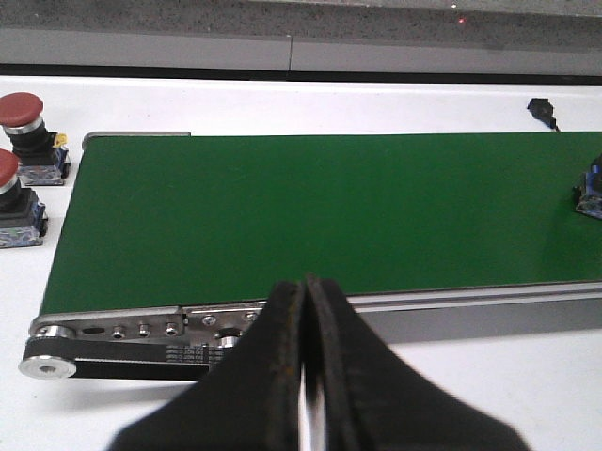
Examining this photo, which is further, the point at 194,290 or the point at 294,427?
the point at 194,290

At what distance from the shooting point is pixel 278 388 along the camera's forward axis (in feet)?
0.220

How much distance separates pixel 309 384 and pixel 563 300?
266 mm

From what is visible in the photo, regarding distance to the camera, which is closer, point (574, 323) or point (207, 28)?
point (574, 323)

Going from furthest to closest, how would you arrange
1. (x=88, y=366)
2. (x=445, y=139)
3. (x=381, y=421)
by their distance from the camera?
(x=445, y=139)
(x=88, y=366)
(x=381, y=421)

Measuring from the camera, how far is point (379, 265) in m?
0.298

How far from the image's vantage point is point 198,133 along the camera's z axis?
47.0cm

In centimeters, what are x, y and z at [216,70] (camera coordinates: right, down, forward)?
(-9.9, -15.6, 53.8)

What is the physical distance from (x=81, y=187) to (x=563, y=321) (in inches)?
14.57

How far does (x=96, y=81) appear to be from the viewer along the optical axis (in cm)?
51.0

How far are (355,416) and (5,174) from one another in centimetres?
33.1

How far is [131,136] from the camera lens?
35.5 centimetres

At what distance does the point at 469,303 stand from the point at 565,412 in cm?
10.6

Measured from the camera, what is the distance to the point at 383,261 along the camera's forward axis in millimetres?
300

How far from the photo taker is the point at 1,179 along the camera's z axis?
12.27 inches

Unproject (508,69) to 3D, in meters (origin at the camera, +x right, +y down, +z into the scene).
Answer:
(0.256, -0.167, 0.577)

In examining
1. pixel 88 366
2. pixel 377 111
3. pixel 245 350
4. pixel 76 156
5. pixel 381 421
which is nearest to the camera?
pixel 381 421

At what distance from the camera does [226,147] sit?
0.360m

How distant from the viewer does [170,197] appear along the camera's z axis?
32.1 cm

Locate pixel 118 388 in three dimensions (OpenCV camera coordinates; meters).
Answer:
(-0.118, 0.118, 0.299)

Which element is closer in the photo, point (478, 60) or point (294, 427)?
point (294, 427)

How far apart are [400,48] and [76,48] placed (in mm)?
356

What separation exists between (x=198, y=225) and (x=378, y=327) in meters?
0.155
